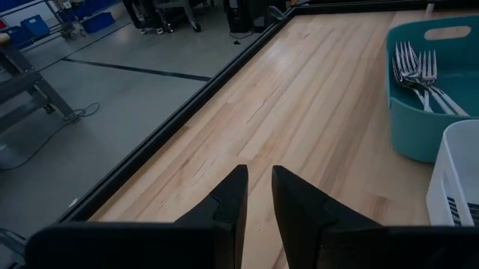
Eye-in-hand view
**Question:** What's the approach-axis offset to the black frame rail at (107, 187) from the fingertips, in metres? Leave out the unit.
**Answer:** 0.195

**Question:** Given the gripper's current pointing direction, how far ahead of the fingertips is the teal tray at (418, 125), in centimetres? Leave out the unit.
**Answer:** 12.9

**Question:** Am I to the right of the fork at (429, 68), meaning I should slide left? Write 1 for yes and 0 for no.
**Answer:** 0

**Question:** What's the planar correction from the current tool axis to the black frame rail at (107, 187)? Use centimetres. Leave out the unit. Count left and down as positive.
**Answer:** [19.8, 12.6]

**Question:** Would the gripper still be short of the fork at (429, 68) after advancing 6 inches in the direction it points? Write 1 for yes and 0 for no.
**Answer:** 1

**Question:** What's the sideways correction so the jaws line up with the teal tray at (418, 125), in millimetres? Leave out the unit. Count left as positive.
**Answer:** -163

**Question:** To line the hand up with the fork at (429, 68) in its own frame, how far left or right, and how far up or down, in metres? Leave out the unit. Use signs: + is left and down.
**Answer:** [-0.255, -0.031]

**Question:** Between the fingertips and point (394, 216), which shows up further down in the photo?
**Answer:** point (394, 216)

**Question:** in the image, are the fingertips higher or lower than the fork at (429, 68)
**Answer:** lower

